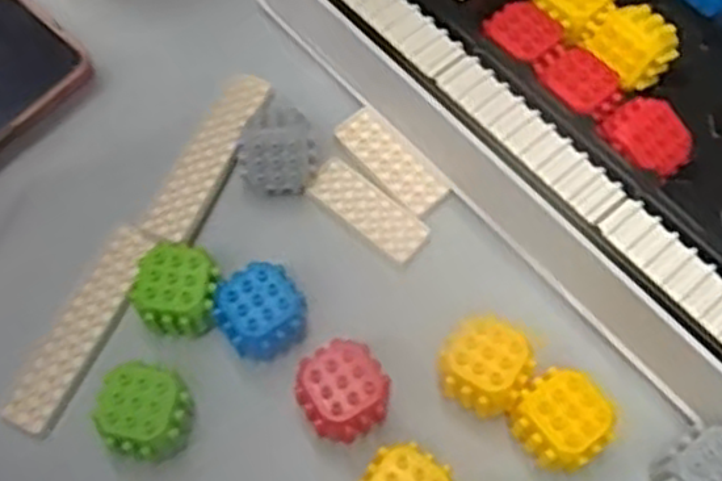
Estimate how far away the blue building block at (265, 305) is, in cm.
40.9
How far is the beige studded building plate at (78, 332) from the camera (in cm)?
42.0
